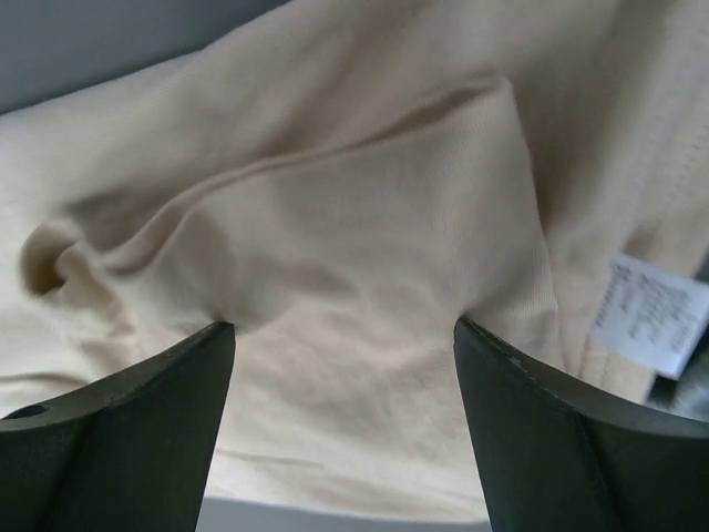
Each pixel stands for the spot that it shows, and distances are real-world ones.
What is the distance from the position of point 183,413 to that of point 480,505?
0.167m

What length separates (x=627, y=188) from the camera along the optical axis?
0.118 m

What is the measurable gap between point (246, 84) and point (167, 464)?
3.65 inches

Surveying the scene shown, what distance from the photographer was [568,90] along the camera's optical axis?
10.6 centimetres

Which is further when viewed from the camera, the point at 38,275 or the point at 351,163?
the point at 38,275

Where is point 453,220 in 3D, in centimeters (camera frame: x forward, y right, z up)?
(12.3, 2.8, 1.4)

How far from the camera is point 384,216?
0.412 feet

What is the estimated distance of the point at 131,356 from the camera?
0.563ft

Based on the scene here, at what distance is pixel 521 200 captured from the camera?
0.121 metres

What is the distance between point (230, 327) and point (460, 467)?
0.116 meters

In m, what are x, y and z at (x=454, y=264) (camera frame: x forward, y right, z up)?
(0.130, 0.030, 0.002)

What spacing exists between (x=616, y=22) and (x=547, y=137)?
28mm

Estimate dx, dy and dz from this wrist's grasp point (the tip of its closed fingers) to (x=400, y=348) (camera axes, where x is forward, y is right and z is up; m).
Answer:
(0.009, 0.020, -0.009)

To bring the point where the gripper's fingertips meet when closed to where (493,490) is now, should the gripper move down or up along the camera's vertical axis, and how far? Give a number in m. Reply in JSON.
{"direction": "down", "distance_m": 0.036}

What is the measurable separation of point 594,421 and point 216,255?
11.4cm

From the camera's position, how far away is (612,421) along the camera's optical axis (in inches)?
2.69

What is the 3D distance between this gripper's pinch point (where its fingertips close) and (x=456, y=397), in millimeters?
56

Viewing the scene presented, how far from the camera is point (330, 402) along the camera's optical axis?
0.585ft

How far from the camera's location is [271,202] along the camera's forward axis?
12.8 cm

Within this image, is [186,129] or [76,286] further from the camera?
[76,286]

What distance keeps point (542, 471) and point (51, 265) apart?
15.4 centimetres

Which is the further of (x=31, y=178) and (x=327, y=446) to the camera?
(x=327, y=446)

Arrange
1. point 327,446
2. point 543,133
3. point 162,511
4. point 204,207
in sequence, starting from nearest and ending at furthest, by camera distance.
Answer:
point 162,511
point 543,133
point 204,207
point 327,446

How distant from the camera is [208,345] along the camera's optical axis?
12.0 centimetres

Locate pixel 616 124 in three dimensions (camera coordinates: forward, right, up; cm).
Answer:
(10.9, 6.6, 3.7)

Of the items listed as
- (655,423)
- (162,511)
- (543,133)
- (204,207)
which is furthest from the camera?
(204,207)

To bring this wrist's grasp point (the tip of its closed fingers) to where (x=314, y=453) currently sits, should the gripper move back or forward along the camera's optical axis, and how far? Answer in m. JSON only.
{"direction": "forward", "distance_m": 0.049}
